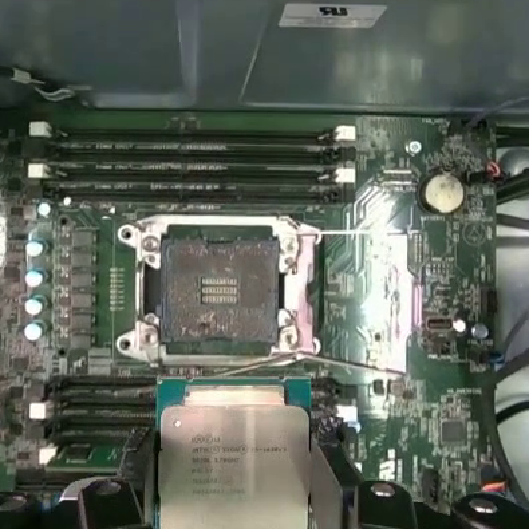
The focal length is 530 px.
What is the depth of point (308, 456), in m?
0.149
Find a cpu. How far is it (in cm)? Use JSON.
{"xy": [233, 469], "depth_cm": 15.0}
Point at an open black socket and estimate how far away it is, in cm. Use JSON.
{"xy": [212, 289], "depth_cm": 26.8}
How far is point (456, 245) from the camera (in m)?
0.273
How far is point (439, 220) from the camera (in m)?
0.273
